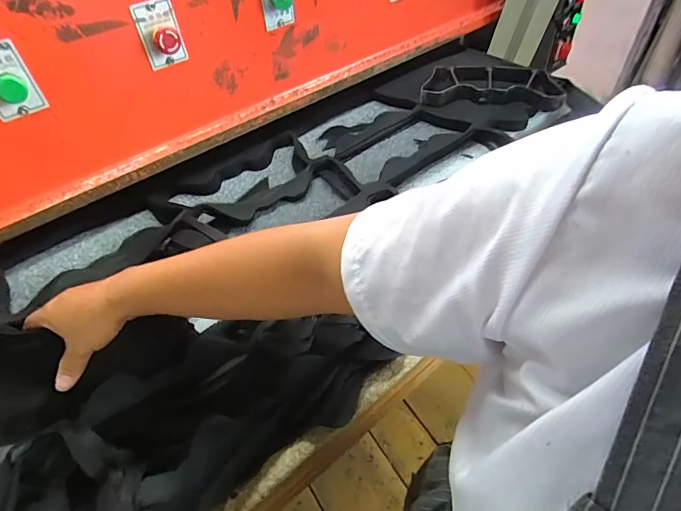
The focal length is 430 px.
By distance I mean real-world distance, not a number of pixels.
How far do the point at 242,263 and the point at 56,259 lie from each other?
46.4 cm

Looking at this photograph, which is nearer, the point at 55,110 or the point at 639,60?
the point at 55,110

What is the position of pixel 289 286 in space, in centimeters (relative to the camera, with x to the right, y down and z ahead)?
(-4.8, 2.9, 39.5)

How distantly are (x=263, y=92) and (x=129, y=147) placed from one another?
262 mm

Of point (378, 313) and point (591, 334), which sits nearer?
point (591, 334)

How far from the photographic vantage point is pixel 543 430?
0.636 ft

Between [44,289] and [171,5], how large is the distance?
457 millimetres

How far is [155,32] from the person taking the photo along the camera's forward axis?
2.031 ft

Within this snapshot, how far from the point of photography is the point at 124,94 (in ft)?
2.146

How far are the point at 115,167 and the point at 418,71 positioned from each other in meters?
0.709

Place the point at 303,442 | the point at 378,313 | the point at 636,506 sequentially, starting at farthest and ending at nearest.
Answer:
the point at 303,442
the point at 378,313
the point at 636,506

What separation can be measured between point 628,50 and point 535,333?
2606 mm

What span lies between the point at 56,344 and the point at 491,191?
1.467 ft

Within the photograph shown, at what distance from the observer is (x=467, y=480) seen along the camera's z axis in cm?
23.9

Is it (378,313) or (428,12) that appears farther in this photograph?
(428,12)

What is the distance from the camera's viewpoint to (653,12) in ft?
6.724

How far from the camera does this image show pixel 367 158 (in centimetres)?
84.2

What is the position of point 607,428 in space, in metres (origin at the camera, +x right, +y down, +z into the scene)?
(0.110, 0.071, 0.176)

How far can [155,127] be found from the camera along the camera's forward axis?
2.334 ft

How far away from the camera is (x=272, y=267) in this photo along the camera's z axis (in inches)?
15.36

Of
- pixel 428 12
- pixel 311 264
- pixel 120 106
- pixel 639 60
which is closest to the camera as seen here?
pixel 311 264

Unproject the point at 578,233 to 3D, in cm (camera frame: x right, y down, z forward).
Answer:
(10.4, -1.0, 18.6)

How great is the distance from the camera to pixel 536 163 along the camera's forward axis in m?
0.247
